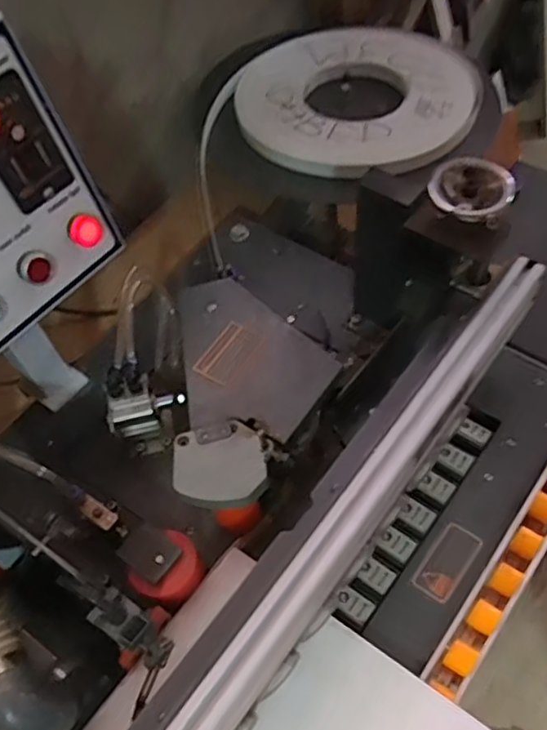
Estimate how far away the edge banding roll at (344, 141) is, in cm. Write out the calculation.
Edges: (234, 99), (482, 99)
Real span ≈ 39.1 cm
Apparent span = 482 − 234 = 248 px
Focal length ≈ 630 px
Distance from the camera = focal length × real span ÷ apparent span = 630 × 39.1 ÷ 248 = 99.3 cm
